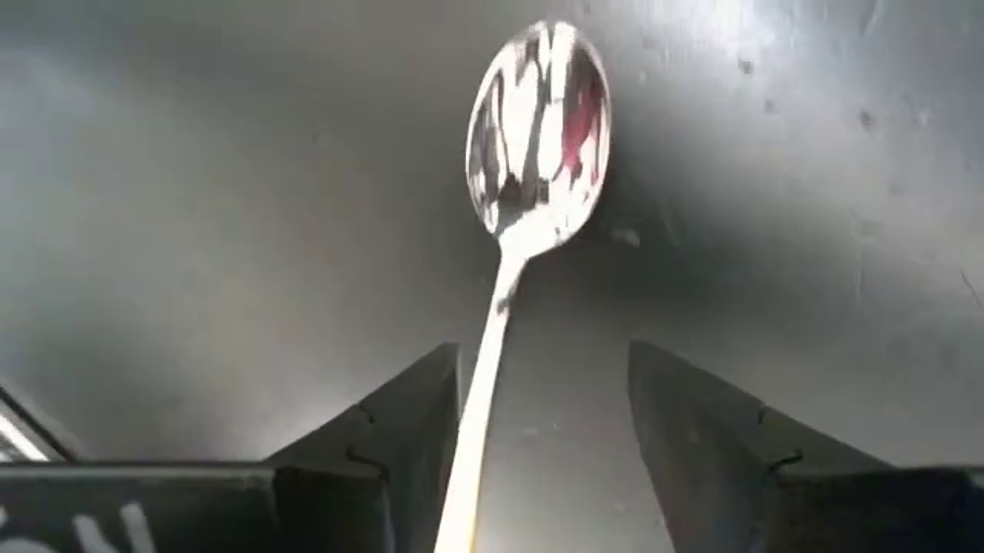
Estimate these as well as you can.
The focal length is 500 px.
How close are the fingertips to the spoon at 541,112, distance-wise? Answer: approximately 0.056 m
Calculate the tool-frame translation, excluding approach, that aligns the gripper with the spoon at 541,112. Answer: left 0.001 m / up 0.052 m
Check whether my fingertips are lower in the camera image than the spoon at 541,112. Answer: yes
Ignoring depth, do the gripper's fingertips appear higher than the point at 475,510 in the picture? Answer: yes
